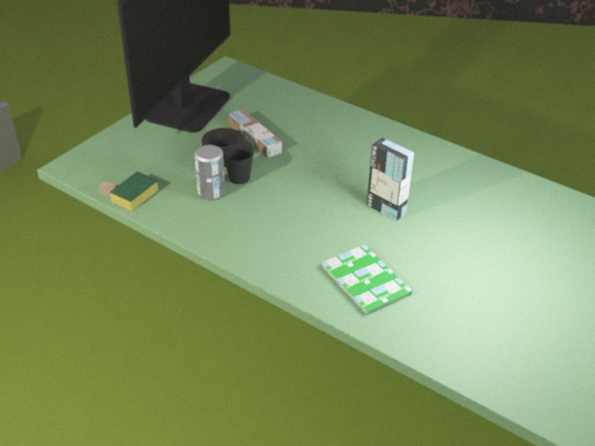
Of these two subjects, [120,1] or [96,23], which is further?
[96,23]

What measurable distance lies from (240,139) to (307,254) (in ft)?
1.363

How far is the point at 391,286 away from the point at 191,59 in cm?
89.5

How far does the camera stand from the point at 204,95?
2.336 meters

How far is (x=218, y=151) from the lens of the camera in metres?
1.931

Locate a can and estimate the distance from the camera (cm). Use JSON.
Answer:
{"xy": [209, 172], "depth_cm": 192.6}

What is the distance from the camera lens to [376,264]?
180.4 cm

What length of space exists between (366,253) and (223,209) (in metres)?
0.367

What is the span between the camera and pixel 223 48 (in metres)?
4.023

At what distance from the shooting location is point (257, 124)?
2178 mm

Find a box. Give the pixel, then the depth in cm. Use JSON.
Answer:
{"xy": [389, 178], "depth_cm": 188.3}

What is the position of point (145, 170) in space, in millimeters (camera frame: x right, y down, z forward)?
(-382, -132, 2075)

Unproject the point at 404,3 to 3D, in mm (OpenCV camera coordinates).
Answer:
(559, -1144, 4298)

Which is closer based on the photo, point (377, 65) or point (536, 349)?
point (536, 349)

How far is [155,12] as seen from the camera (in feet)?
6.528

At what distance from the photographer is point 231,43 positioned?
13.347 ft

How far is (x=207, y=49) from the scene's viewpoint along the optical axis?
90.94 inches

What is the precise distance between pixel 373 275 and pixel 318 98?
0.750 metres
